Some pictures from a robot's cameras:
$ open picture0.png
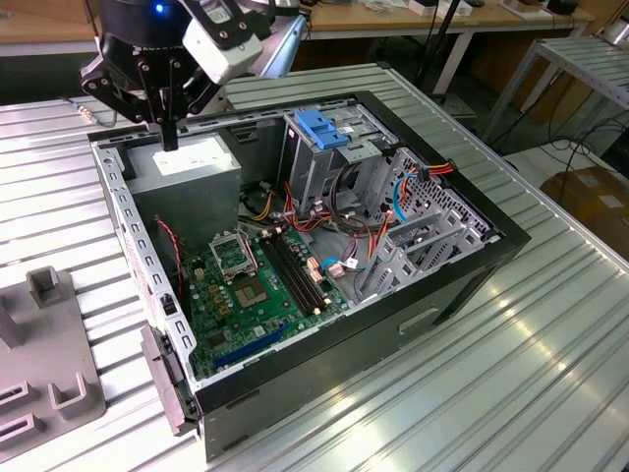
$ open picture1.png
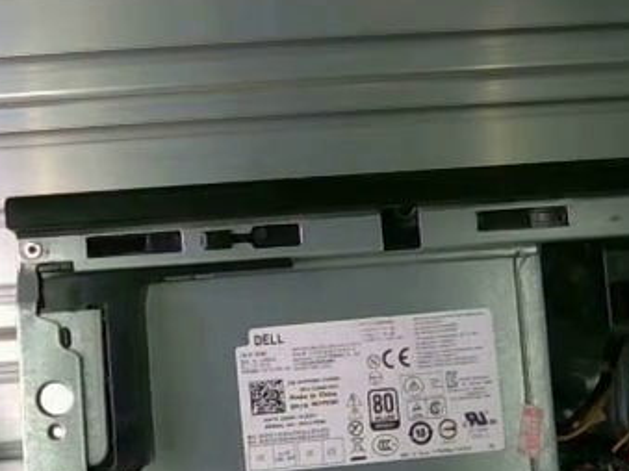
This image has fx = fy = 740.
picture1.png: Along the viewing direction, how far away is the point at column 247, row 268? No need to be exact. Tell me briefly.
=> Looks like 21 cm.
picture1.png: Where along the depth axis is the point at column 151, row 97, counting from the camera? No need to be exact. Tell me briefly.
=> Somewhere near 38 cm.
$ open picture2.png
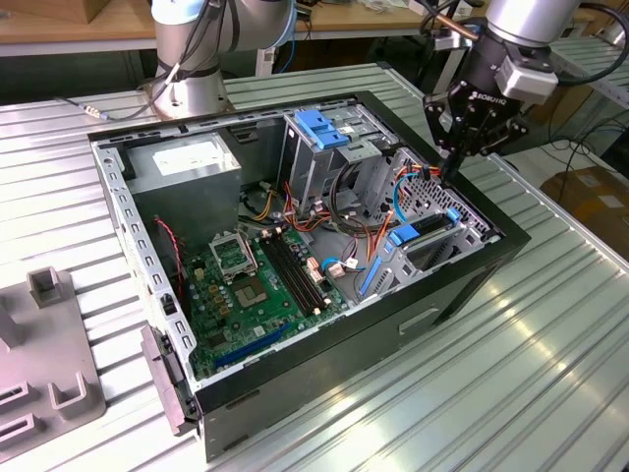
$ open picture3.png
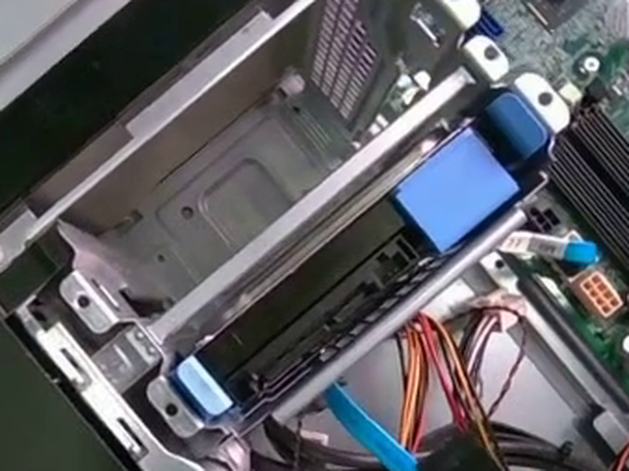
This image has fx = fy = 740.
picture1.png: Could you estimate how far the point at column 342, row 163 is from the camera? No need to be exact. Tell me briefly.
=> Estimated at 39 cm.
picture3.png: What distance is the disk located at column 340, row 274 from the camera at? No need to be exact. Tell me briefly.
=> Approximately 20 cm.
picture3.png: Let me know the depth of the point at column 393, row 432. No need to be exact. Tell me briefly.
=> It's about 34 cm away.
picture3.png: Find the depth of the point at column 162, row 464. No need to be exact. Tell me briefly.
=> The depth is 17 cm.
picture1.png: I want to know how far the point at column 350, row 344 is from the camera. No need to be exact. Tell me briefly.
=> That's 22 cm.
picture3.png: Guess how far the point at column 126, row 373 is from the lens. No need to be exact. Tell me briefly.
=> Close to 19 cm.
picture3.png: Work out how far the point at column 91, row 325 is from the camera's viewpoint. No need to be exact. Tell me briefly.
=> 19 cm.
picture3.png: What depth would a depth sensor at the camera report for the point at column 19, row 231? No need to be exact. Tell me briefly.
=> 18 cm, roughly.
